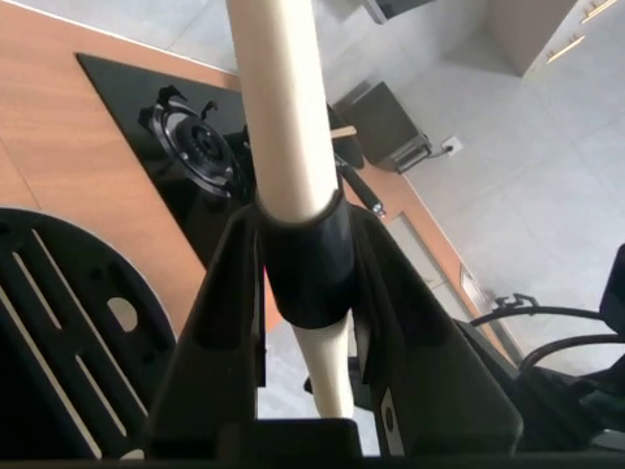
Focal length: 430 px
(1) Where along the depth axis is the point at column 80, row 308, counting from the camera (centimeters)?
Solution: Roughly 18.3 centimeters.
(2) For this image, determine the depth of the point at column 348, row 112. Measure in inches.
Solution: That's 66.9 inches.
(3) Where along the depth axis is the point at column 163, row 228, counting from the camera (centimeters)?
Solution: Maybe 57.5 centimeters.
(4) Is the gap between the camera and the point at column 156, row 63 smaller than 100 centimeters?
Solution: yes
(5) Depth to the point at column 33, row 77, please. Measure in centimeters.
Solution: It's 51.6 centimeters away.
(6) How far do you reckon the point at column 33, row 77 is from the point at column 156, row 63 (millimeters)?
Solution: Estimated: 356 millimeters.
